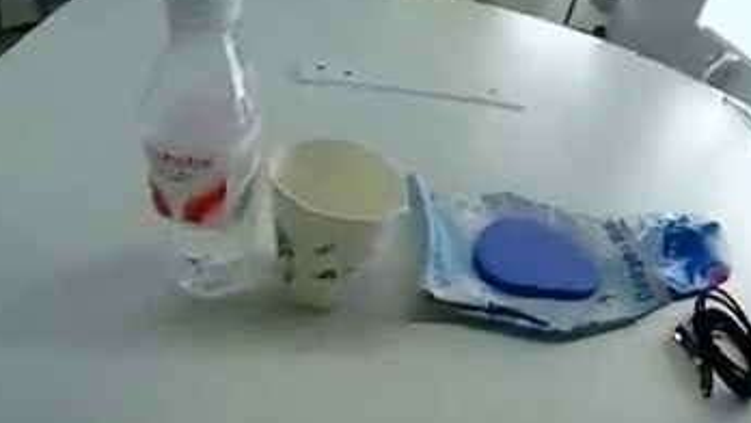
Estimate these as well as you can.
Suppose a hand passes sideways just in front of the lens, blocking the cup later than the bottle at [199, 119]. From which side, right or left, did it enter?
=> Left.
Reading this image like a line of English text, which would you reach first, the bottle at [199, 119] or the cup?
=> The bottle.
